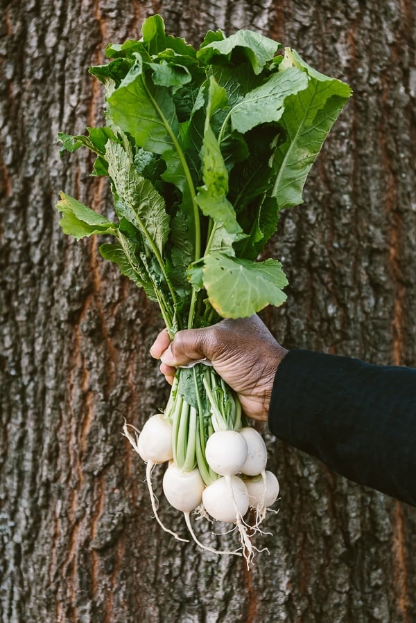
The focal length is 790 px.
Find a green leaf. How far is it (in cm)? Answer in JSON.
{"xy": [304, 129], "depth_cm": 76.2}
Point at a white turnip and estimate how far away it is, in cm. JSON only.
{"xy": [254, 452], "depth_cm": 78.7}
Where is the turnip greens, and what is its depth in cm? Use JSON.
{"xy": [202, 198], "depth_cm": 69.2}
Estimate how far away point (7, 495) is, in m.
0.99
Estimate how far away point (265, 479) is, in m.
0.80
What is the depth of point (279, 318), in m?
0.95
